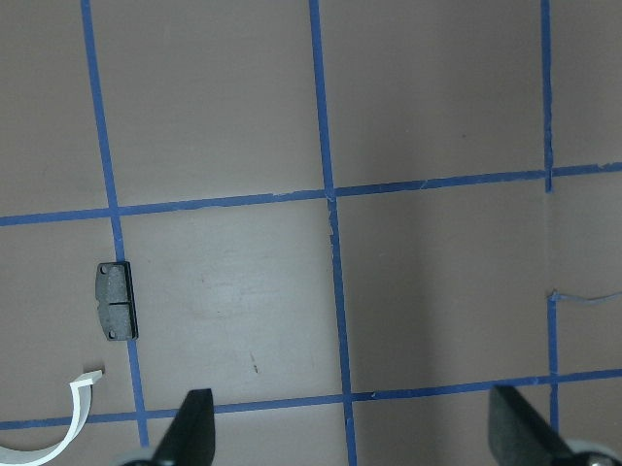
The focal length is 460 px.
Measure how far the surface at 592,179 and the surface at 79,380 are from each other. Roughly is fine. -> 61 cm
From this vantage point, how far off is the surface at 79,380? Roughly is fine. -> 51 cm
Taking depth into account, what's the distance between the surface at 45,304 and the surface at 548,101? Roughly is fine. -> 60 cm
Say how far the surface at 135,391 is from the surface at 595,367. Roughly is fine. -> 54 cm
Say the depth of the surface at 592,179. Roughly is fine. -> 50 cm
